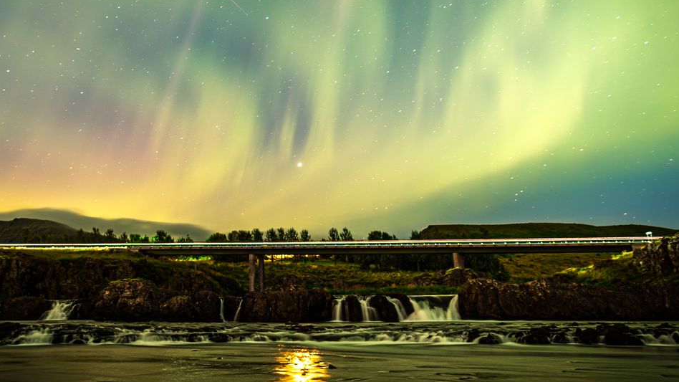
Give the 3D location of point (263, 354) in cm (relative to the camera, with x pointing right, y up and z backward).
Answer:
(-333, -703, -2017)

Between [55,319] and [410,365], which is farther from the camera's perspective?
[55,319]

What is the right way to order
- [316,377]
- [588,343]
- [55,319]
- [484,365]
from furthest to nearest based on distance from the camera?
[55,319] → [588,343] → [484,365] → [316,377]

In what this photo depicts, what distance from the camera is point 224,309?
47215 millimetres

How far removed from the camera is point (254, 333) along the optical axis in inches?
1173

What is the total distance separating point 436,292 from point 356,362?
214 feet

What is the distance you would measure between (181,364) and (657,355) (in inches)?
747

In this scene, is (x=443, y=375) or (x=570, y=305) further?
(x=570, y=305)

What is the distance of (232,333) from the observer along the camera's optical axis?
29.7 metres

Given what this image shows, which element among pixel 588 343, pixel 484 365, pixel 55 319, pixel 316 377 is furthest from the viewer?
pixel 55 319

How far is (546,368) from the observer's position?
15782 millimetres

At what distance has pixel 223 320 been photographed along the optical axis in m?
46.4

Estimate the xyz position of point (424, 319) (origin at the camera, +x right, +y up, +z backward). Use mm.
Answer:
(8838, -13692, -51554)

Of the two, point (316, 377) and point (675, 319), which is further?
point (675, 319)

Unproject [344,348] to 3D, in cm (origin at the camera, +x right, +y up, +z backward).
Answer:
(16, -807, -2436)

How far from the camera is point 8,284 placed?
73.2 m

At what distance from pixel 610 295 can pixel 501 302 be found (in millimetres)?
9839

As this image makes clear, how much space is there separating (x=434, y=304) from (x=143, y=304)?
103 feet

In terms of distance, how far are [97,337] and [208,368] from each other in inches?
618

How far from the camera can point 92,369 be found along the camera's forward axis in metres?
14.5

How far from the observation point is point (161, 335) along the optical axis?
28.0 m

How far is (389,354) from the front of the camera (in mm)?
21508

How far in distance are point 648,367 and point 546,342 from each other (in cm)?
990
